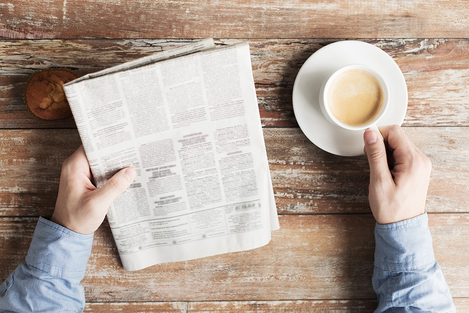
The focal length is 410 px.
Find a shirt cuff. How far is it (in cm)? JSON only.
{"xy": [59, 250], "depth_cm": 53.3}
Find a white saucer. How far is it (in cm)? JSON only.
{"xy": [322, 72], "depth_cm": 54.3}
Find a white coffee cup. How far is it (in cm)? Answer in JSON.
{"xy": [326, 101], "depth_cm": 52.8}
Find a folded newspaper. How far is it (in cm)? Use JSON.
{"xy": [179, 153], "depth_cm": 54.2}
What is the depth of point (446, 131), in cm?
57.9
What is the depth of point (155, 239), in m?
0.57
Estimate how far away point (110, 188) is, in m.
0.51
